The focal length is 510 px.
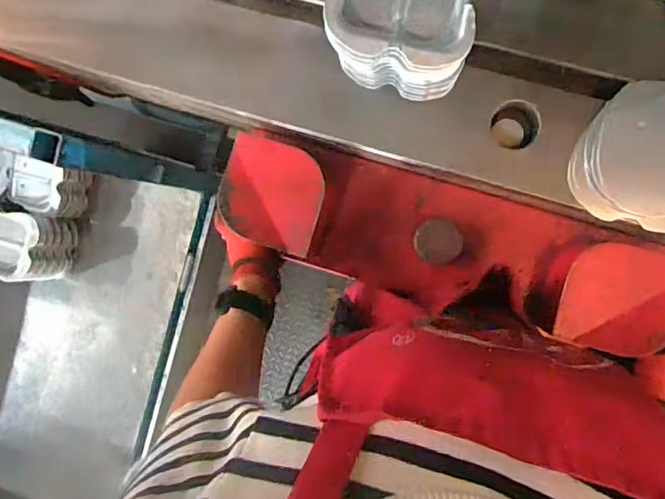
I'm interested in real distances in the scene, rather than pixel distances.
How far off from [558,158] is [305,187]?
288 mm

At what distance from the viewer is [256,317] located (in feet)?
1.85

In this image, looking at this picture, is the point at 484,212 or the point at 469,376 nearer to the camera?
the point at 469,376

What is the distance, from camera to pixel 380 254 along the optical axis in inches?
26.09

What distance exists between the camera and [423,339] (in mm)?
319

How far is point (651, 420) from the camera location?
0.28m

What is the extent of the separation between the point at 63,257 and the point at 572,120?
931 mm

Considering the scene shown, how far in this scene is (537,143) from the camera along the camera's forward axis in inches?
22.43

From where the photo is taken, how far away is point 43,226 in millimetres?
968

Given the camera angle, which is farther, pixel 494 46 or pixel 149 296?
pixel 149 296

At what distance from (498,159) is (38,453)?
105.3 centimetres

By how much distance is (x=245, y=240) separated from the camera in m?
0.60

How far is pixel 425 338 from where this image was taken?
31.9 centimetres

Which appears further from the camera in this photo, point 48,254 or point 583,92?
point 48,254

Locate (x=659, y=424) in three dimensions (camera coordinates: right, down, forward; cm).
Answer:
(18.4, 9.9, 27.8)

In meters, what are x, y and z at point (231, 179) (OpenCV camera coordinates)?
(-0.114, -0.080, 0.596)

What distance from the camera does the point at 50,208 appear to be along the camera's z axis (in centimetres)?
96.6

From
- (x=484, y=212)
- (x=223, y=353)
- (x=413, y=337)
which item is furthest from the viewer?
(x=484, y=212)

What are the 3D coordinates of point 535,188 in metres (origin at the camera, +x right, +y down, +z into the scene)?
(0.235, -0.070, 0.580)

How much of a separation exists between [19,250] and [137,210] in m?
0.21

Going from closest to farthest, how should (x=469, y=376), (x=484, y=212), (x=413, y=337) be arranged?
(x=469, y=376), (x=413, y=337), (x=484, y=212)

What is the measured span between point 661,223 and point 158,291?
866 millimetres

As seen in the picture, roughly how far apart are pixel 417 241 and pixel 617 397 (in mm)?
349
